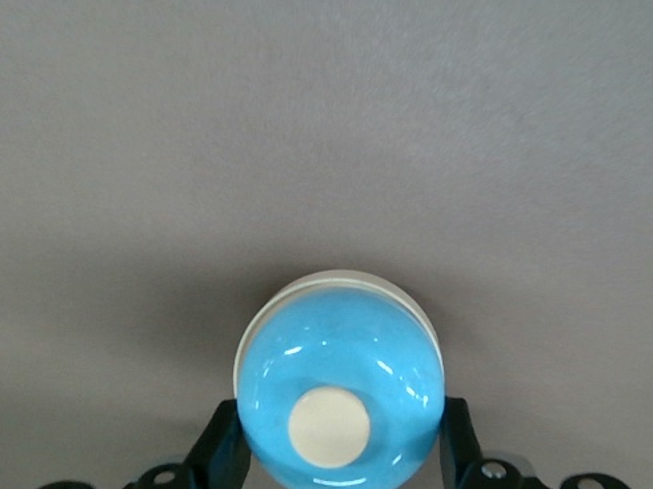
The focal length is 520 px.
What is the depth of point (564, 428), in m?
0.171
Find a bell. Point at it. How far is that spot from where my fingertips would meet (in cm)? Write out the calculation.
Where the fingertips would meet: pixel (342, 422), depth ≈ 16.4 cm
Bell: pixel (340, 403), depth ≈ 12.5 cm
Forward = object depth - fingertip depth = 12.5 - 16.4 = -3.9 cm
Right of the fingertips ≈ 0.2 cm
Down from the fingertips ≈ -1.9 cm
Total distance = √(forward² + right² + down²) = √((-3.9)² + 0.2² + (-1.9)²) = 4.3 cm
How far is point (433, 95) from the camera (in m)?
0.161
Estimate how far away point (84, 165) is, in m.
0.164
